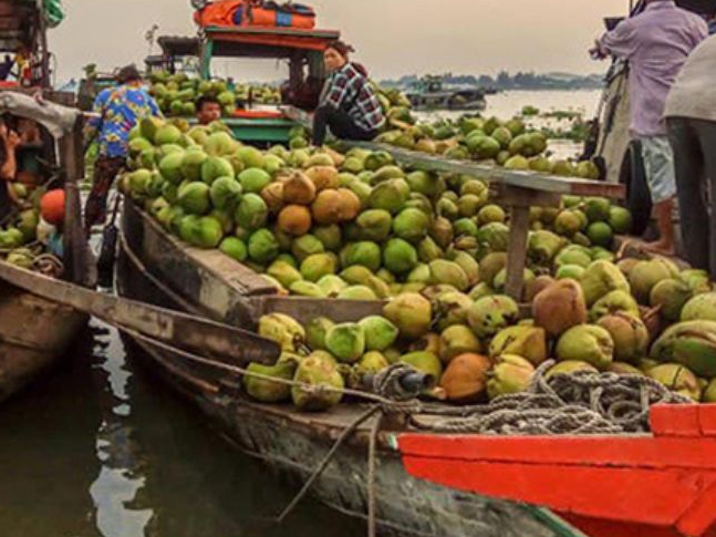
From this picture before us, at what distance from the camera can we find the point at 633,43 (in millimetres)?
6256

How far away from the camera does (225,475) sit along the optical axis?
5.07m

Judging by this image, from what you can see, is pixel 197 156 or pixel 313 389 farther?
pixel 197 156

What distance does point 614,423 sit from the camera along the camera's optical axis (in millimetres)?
3142

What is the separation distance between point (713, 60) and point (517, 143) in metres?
2.01

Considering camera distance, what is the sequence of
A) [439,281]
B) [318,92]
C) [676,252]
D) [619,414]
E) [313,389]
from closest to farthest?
[619,414]
[313,389]
[439,281]
[676,252]
[318,92]

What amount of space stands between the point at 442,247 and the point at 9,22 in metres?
6.06

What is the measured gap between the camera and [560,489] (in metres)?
2.92

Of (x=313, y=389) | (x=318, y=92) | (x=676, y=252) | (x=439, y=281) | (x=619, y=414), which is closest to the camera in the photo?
(x=619, y=414)

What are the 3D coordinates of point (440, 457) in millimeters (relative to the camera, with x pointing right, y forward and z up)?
(260, 3296, -600)

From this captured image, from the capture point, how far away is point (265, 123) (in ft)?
33.0

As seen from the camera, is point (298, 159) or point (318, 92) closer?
point (298, 159)

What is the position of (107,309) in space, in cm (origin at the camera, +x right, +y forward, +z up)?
(-118, 475, -19)

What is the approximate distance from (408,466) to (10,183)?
515cm

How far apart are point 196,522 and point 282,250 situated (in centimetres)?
143

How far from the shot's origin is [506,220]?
18.6ft

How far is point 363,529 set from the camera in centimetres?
413

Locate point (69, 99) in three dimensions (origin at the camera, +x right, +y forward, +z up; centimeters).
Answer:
(-221, 757, 129)

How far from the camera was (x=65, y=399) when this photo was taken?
6383 millimetres

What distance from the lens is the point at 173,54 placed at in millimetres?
20491

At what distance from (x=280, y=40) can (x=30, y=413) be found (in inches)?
263

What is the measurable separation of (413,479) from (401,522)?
0.92ft

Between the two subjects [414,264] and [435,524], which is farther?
[414,264]
